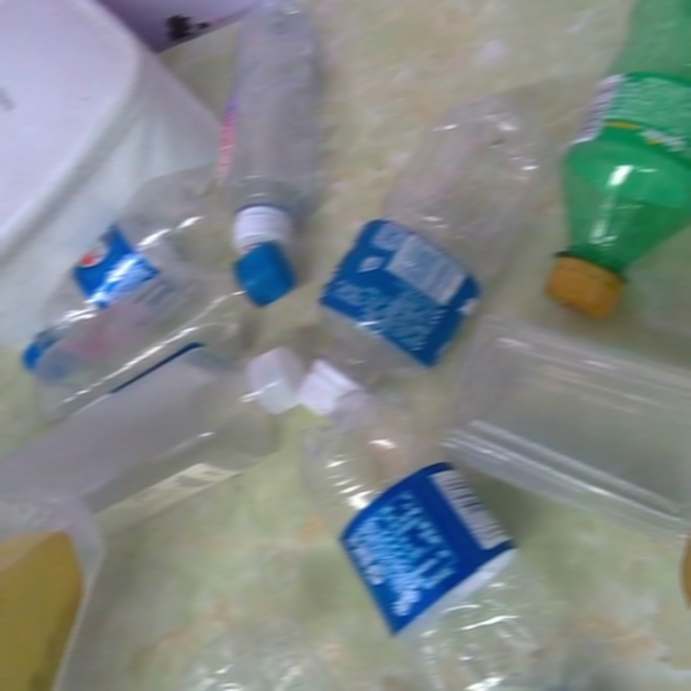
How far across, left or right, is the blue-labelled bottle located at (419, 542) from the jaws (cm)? right: 1.6
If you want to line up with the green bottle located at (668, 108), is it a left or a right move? right
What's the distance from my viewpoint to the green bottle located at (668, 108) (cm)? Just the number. 23.3
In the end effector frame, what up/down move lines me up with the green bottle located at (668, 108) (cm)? up: 4.9
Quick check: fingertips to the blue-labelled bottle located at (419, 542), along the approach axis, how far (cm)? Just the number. 9.3
